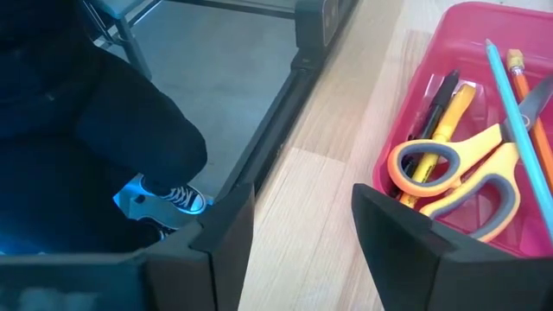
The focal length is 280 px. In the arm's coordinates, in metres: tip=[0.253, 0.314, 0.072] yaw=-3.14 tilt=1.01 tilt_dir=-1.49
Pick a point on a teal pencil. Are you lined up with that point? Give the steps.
Teal pencil: at (515, 112)
Where the gripper would land, going straight down: (307, 262)
Gap right in the image: about 0.147 m
Gap up in the image: about 0.088 m
Image right, in the arm's axes = (cos(yaw), sin(yaw)) = (cos(-3.14), sin(-3.14)) = (-1.000, -0.002)
Image up, in the arm's axes = (-sin(yaw), cos(yaw)) = (0.002, -1.000)
Move = gap right * image right + gap up * image up = 0.147 * (-1.000, -0.002) + 0.088 * (0.002, -1.000) = (-0.147, -0.088) m
Goal = tip + move = (0.253, 0.314) + (-0.147, -0.088) = (0.106, 0.226) m
Distance to move = sqrt((-0.147)^2 + (-0.088)^2) = 0.171 m
Lined up (within 0.02 m)? 0.171 >= 0.02, so no
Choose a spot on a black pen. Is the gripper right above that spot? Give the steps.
Black pen: at (436, 95)
Where the gripper would land, going straight down: (307, 262)
Gap right in the image: about 0.111 m
Gap up in the image: about 0.124 m
Image right, in the arm's axes = (cos(yaw), sin(yaw)) = (cos(-3.14), sin(-3.14)) = (-1.000, -0.002)
Image up, in the arm's axes = (-sin(yaw), cos(yaw)) = (0.002, -1.000)
Move = gap right * image right + gap up * image up = 0.111 * (-1.000, -0.002) + 0.124 * (0.002, -1.000) = (-0.111, -0.124) m
Goal = tip + move = (0.253, 0.314) + (-0.111, -0.124) = (0.142, 0.190) m
Distance to move = sqrt((-0.111)^2 + (-0.124)^2) = 0.166 m
Lined up (within 0.02 m)? 0.166 >= 0.02, so no
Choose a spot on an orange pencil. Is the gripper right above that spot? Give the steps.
Orange pencil: at (541, 142)
Where the gripper would land, going straight down: (307, 262)
Gap right in the image: about 0.162 m
Gap up in the image: about 0.071 m
Image right, in the arm's axes = (cos(yaw), sin(yaw)) = (cos(-3.14), sin(-3.14)) = (-1.000, -0.002)
Image up, in the arm's axes = (-sin(yaw), cos(yaw)) = (0.002, -1.000)
Move = gap right * image right + gap up * image up = 0.162 * (-1.000, -0.002) + 0.071 * (0.002, -1.000) = (-0.162, -0.071) m
Goal = tip + move = (0.253, 0.314) + (-0.162, -0.071) = (0.091, 0.243) m
Distance to move = sqrt((-0.162)^2 + (-0.071)^2) = 0.177 m
Lined up (within 0.02 m)? 0.177 >= 0.02, so no
